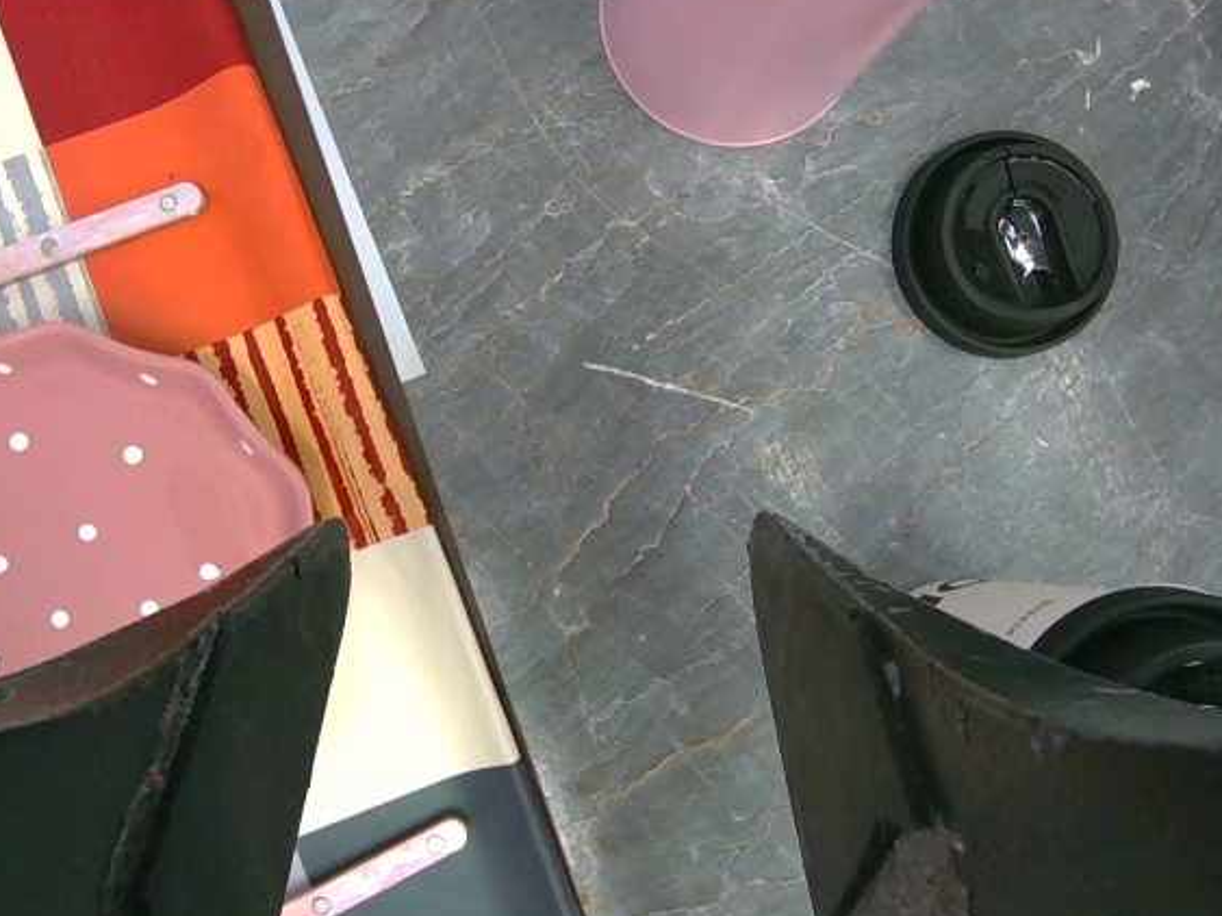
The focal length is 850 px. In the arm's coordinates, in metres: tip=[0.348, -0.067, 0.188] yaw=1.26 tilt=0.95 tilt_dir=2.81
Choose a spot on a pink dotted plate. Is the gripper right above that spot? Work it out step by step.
Pink dotted plate: pixel (48, 491)
Where the gripper would land: (542, 507)
Gap right in the image ≈ -0.179 m
Gap up in the image ≈ 0.008 m
Image right, in the arm's axes = (cos(yaw), sin(yaw)) = (cos(1.26), sin(1.26)) = (0.306, 0.952)
Image up, in the arm's axes = (-sin(yaw), cos(yaw)) = (-0.952, 0.306)
Move = gap right × image right + gap up × image up = -0.179 × (0.306, 0.952) + 0.008 × (-0.952, 0.306) = (-0.062, -0.168) m
Goal = tip + move = (0.348, -0.067) + (-0.062, -0.168) = (0.286, -0.235) m
Distance to move = √((-0.062)² + (-0.168)²) = 0.179 m
Lined up (within 0.02 m)? 0.179 ≥ 0.02, so no
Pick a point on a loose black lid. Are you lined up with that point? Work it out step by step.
Loose black lid: pixel (1006, 242)
Where the gripper would land: (542, 507)
Gap right in the image ≈ 0.175 m
Gap up in the image ≈ 0.099 m
Image right, in the arm's axes = (cos(yaw), sin(yaw)) = (cos(1.26), sin(1.26)) = (0.306, 0.952)
Image up, in the arm's axes = (-sin(yaw), cos(yaw)) = (-0.952, 0.306)
Move = gap right × image right + gap up × image up = 0.175 × (0.306, 0.952) + 0.099 × (-0.952, 0.306) = (-0.041, 0.197) m
Goal = tip + move = (0.348, -0.067) + (-0.041, 0.197) = (0.307, 0.130) m
Distance to move = √((-0.041)² + 0.197²) = 0.201 m
Lined up (within 0.02 m)? 0.201 ≥ 0.02, so no
